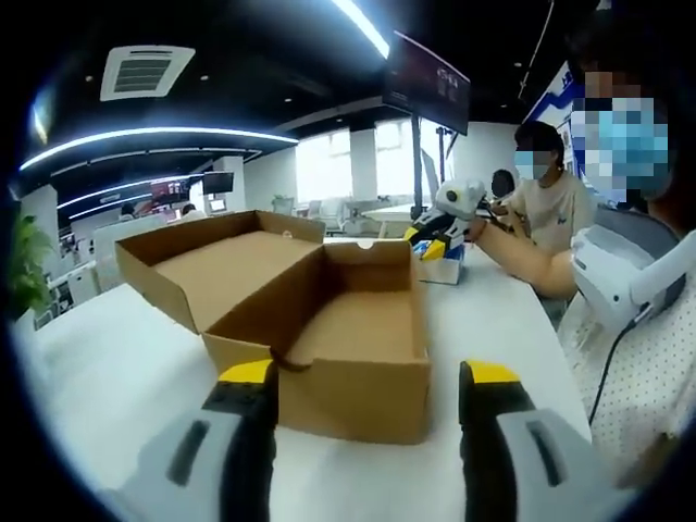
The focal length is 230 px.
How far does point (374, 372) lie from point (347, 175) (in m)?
4.970

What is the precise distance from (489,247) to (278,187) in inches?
223.08

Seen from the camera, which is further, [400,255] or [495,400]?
[400,255]

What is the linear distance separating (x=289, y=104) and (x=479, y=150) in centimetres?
340.6

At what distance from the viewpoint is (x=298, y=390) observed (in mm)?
124

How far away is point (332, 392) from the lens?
120 mm

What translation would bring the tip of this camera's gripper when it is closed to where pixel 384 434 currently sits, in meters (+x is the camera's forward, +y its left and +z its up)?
(0.007, -0.017, -0.071)

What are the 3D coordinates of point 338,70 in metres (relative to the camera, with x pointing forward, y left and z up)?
(2.253, 0.347, 2.612)

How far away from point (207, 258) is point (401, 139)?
4584 millimetres

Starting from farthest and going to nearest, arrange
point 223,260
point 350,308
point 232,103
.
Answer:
1. point 232,103
2. point 350,308
3. point 223,260

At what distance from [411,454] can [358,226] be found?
134.68 inches

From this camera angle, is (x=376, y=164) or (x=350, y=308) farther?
(x=376, y=164)

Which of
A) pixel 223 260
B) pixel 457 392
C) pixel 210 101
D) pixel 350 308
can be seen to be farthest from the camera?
pixel 210 101

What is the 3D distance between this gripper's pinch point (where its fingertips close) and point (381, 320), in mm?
194

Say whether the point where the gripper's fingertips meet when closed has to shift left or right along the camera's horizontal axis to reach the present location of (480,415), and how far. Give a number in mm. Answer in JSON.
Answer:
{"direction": "right", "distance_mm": 44}

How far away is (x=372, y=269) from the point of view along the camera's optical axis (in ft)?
1.276

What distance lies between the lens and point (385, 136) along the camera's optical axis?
4109 millimetres

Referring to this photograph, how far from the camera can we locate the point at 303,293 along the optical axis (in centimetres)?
31.4

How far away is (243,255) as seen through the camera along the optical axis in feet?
0.959

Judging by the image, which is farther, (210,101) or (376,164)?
(376,164)

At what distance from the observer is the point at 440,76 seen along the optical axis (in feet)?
2.322

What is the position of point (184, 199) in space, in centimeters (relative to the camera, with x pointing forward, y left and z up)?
(234.3, 247.5, 89.3)

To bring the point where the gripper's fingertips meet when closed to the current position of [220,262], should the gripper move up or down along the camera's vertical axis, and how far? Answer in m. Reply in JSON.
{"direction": "up", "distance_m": 0.053}

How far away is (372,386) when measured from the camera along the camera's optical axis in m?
0.113

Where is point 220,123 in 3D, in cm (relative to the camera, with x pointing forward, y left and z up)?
(284.1, 250.8, 245.2)

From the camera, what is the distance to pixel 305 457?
0.404ft

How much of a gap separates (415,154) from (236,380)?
0.996 metres
